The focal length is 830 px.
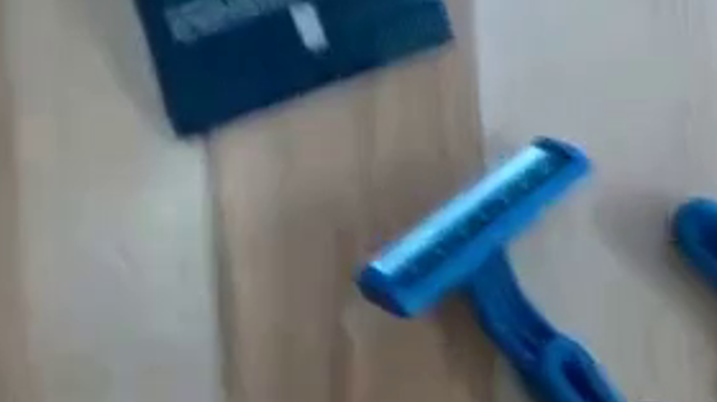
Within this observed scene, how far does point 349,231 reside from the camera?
0.13 m

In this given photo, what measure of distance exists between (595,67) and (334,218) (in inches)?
1.99

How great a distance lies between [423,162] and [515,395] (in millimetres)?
41

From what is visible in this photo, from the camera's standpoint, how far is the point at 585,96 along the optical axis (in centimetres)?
13.8

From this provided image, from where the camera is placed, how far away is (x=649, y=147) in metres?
0.14

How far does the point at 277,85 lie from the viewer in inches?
5.22

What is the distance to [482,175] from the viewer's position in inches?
5.34

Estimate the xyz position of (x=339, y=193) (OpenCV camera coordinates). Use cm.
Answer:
(-0.2, -0.1, 13.5)

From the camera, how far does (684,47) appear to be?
139mm

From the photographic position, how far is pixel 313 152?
0.14 m

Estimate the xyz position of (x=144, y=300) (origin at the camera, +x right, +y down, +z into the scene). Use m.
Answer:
(-0.032, 0.016, 0.132)

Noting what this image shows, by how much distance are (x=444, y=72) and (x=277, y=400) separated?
0.06m

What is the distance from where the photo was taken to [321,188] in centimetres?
13.5

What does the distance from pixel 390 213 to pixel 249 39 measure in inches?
1.32

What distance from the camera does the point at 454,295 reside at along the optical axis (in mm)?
133

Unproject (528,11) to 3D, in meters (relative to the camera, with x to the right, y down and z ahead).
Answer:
(0.029, -0.031, 0.139)

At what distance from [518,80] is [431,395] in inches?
2.12
